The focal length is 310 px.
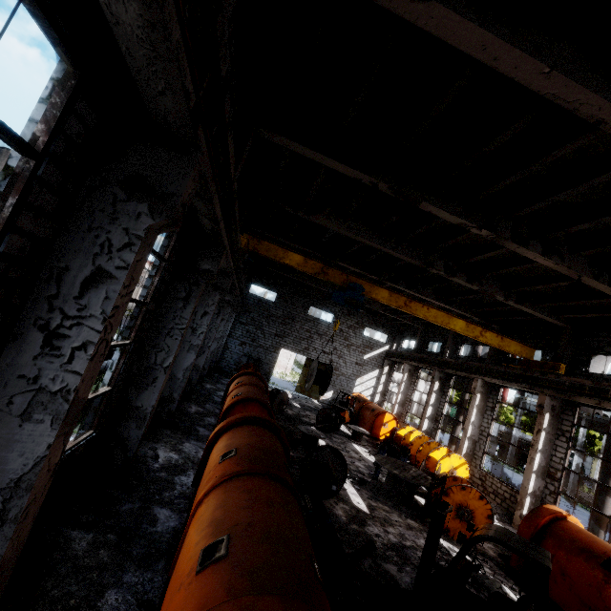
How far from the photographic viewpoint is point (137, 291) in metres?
67.0

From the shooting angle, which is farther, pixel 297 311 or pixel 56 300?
pixel 297 311

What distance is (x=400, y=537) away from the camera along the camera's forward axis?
977 cm

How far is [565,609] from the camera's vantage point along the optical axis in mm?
8711

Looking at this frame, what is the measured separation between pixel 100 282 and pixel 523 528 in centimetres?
1423

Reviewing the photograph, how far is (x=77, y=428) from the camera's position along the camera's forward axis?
10367 millimetres

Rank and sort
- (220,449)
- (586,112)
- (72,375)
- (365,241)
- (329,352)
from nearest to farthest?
(72,375), (586,112), (220,449), (365,241), (329,352)

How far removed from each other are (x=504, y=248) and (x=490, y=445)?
49.0 metres

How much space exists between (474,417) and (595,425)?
105 ft

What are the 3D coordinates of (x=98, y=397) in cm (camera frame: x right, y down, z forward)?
(-460, 205, 680)

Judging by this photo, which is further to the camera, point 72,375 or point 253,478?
point 253,478

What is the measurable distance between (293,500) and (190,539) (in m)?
1.76

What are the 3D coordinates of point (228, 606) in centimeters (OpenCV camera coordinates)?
(-75, 292, 296)

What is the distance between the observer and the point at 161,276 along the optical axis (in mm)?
7230

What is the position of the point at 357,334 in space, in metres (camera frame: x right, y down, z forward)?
(5.52, 3.09, 32.44)

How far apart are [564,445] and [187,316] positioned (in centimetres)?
1771

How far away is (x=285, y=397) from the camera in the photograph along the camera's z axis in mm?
20094

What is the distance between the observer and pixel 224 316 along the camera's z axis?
68.9ft

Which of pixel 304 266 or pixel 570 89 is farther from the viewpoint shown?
pixel 304 266

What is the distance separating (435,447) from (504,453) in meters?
31.0

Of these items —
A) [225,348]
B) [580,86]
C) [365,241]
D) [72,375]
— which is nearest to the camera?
[72,375]

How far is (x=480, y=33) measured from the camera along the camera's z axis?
15.6 feet

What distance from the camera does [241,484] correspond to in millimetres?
5344
